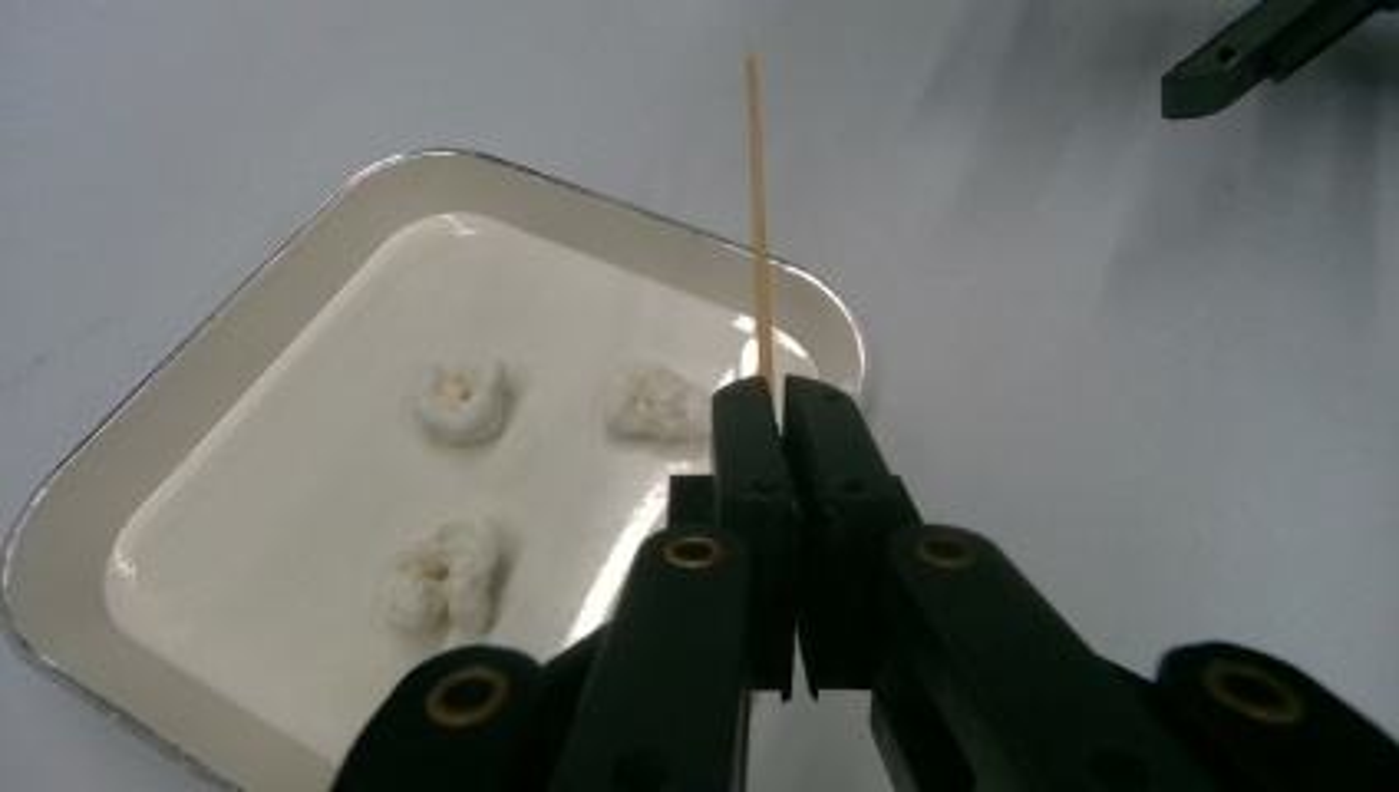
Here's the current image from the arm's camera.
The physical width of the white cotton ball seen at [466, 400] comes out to 2 cm.
